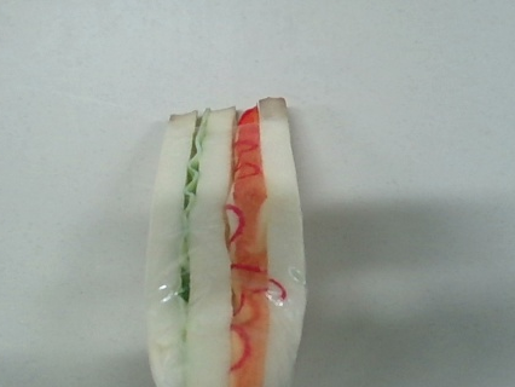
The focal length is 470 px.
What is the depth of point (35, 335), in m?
0.220
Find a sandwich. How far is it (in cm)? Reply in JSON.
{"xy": [225, 293], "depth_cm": 13.1}
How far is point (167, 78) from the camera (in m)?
0.198
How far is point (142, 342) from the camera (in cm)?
22.2
